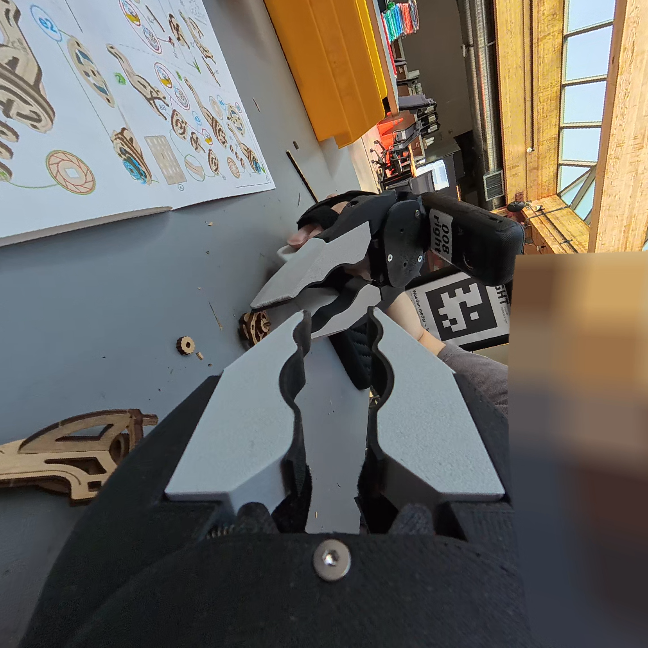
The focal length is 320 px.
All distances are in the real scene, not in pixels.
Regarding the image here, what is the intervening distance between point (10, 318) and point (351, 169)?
2.159 feet

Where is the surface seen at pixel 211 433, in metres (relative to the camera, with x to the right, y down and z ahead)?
(-0.027, 0.027, 0.077)

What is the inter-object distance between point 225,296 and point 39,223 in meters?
0.10

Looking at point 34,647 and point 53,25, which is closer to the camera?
point 34,647

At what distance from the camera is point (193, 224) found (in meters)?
0.20

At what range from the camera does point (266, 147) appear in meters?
0.32

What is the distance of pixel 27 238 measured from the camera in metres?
0.12

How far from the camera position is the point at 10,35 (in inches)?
4.58

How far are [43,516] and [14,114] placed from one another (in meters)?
0.13

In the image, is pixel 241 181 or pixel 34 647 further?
pixel 241 181

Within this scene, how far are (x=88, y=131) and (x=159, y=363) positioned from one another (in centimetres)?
9.7

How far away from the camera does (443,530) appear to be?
0.198ft

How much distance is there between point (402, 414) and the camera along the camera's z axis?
0.08 m

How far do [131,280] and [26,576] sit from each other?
111 millimetres

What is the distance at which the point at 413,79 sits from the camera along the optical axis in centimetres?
421.7

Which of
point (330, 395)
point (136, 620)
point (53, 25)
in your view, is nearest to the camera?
point (136, 620)

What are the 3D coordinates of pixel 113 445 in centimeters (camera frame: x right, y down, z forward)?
(-7.5, 4.4, 11.5)

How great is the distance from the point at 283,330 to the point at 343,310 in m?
0.13

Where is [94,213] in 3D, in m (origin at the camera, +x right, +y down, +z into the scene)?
(-0.087, -0.041, 0.128)

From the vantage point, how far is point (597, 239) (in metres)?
3.86

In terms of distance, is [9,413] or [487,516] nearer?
[487,516]

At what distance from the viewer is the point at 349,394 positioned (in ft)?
1.25

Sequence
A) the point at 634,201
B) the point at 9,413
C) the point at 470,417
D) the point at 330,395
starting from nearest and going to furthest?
the point at 470,417
the point at 9,413
the point at 330,395
the point at 634,201
